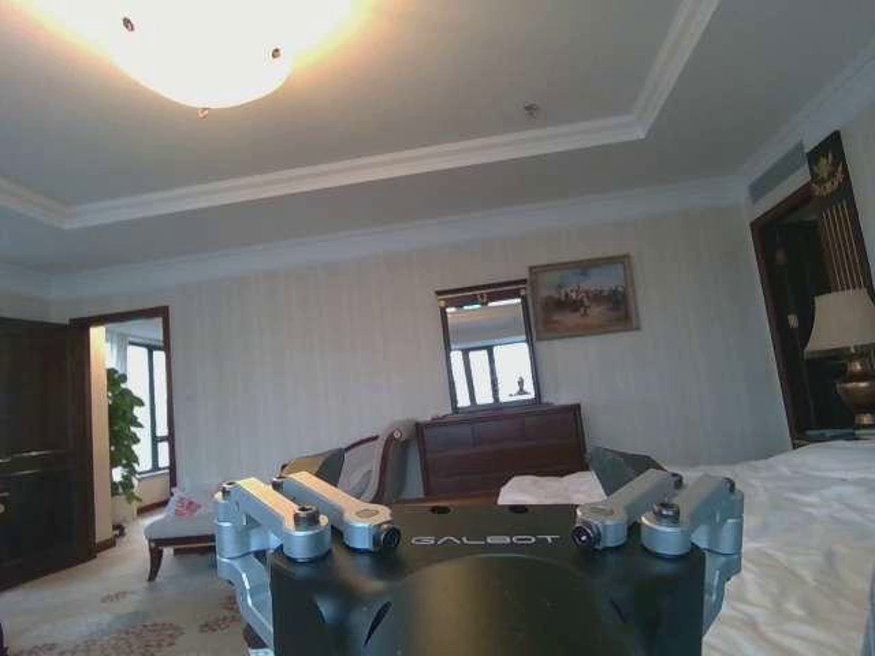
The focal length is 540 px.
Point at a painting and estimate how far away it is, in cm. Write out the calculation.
Position in the image: (584, 295)
Endpoints: (531, 304), (633, 292)
Apparent span = √((633 − 531)² + (304 − 292)²) = 103 px
Physical span ≈ 81.4 cm
Depth = focal length × physical span / apparent span = 540 × 81.4 / 103 = 426.8 cm
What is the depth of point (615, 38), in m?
2.624
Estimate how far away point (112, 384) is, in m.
4.989
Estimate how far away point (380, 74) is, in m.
2.663
